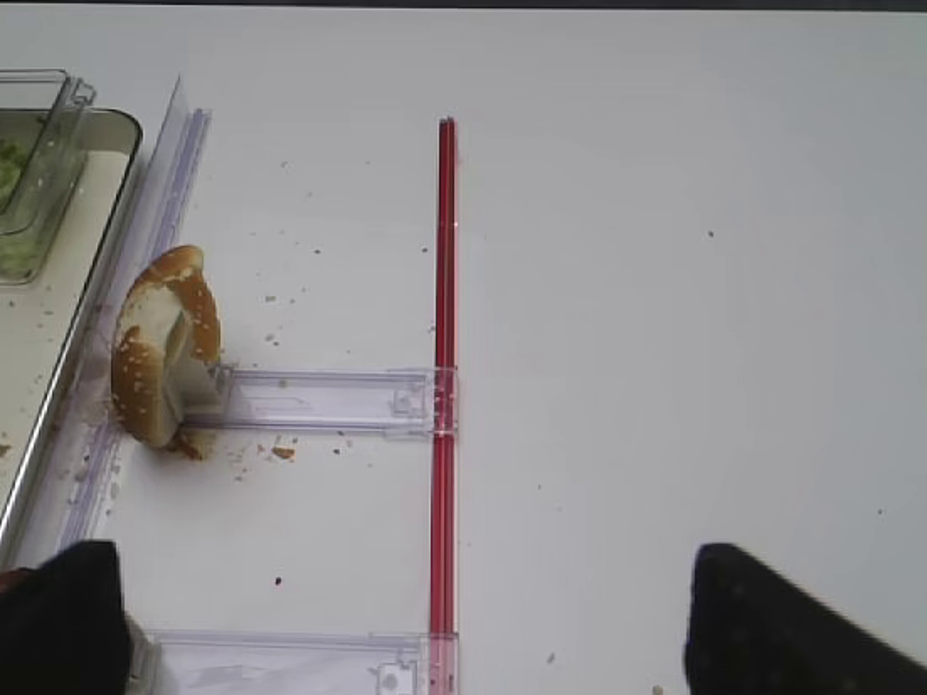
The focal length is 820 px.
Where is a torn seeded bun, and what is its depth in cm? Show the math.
Position in the image: (165, 345)
Edge pixels: (166, 253), (166, 446)
Size in the image = 446 − 253 = 193 px
Physical size ≈ 8.7 cm
Distance = focal length × physical size ÷ size in the image = 820 × 8.7 ÷ 193 = 37.0 cm
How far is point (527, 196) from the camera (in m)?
0.504
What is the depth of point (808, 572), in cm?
35.9
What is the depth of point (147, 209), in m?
0.495
